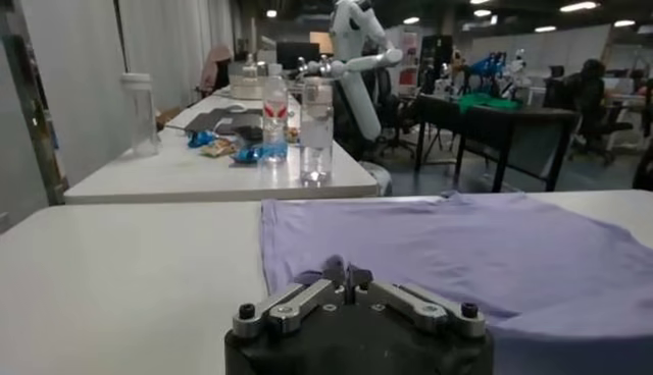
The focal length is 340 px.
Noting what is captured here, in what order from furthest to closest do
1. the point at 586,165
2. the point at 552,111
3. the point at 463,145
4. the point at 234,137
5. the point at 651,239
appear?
the point at 586,165
the point at 463,145
the point at 552,111
the point at 234,137
the point at 651,239

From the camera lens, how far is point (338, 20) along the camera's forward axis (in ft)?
6.760

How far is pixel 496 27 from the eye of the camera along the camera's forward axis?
6.238m

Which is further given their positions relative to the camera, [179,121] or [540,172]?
[540,172]

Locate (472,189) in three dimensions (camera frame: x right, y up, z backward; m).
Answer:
(1.310, 0.035, -3.008)

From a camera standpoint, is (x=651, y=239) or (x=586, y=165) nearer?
(x=651, y=239)

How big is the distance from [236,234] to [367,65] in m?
1.706

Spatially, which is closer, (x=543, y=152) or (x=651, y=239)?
(x=651, y=239)

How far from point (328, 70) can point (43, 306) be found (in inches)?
70.82

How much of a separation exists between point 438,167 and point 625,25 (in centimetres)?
446.0

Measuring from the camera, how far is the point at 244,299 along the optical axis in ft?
1.167

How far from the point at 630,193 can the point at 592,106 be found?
4.244 m

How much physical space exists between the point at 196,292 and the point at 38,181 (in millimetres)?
501

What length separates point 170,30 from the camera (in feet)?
12.401

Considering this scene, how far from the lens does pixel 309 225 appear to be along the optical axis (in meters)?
0.517

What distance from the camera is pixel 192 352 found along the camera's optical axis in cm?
28.9

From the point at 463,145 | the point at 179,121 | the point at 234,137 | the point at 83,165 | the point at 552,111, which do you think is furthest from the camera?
the point at 463,145

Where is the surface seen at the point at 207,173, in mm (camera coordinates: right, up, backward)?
(-258, 42, -728)

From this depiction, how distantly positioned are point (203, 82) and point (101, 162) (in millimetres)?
2839

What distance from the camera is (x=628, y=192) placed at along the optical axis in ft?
2.320

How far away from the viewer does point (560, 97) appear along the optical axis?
14.289 ft

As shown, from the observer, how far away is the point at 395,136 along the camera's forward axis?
4.066 meters

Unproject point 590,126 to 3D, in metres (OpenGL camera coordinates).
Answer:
(3.250, 0.814, -4.108)
